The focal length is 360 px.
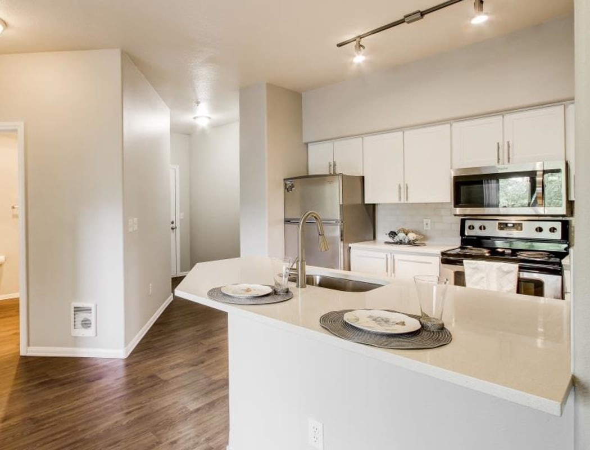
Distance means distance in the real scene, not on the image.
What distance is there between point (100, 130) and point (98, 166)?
1.03 ft

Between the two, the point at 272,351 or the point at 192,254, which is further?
the point at 192,254

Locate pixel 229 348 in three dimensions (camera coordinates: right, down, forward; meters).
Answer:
(-0.35, 0.65, 1.92)

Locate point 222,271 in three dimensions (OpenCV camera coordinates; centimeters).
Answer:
(-43, 28, 213)

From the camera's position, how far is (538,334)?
3.47ft

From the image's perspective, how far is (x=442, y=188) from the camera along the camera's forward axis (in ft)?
11.3

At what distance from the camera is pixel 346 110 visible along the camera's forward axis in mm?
4027

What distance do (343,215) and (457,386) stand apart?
8.74 ft

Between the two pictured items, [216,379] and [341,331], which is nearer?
[341,331]

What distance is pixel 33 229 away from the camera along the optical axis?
3215 mm

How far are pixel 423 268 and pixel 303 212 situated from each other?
1.35 meters

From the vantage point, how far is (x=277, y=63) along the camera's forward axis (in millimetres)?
3514

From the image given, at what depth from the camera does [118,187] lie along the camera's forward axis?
3.17 metres

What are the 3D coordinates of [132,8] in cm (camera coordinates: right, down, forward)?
(-112, -150, 252)

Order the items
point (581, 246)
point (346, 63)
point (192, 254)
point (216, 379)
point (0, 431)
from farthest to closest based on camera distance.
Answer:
point (192, 254), point (346, 63), point (216, 379), point (0, 431), point (581, 246)

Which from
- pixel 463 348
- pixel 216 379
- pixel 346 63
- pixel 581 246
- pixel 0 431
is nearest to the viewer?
pixel 581 246

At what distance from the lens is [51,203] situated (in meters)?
3.21

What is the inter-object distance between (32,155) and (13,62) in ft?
2.77

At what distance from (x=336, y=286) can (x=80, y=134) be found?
2654 millimetres

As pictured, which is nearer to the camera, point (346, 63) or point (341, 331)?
point (341, 331)

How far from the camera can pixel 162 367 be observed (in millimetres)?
2986

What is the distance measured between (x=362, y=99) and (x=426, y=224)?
1497 millimetres

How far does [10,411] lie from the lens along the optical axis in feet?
7.70
